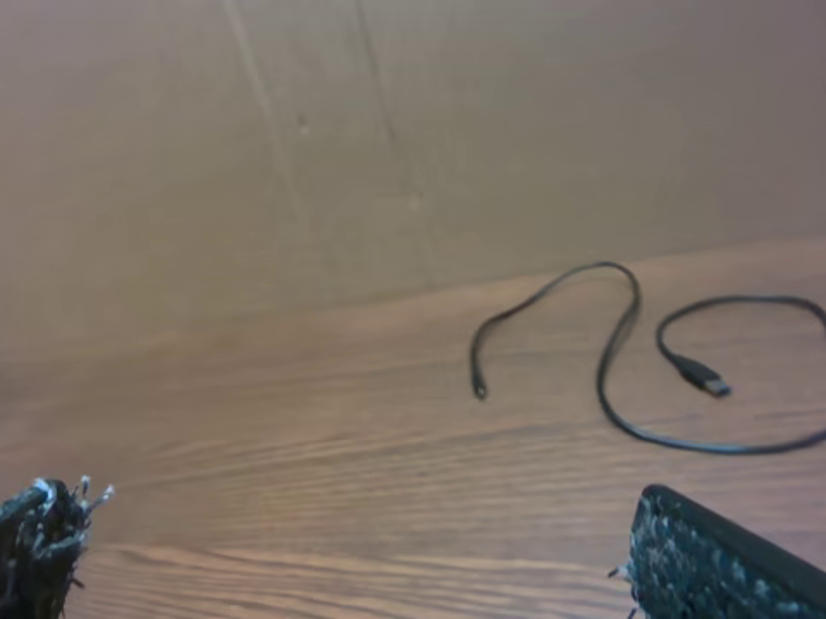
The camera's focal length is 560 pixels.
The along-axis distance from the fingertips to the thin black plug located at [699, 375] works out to 275 millimeters.
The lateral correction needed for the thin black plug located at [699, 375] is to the right.
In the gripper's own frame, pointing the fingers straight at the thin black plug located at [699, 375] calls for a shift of 241 millimeters right and 141 millimeters down.
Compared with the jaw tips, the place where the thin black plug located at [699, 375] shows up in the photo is higher.
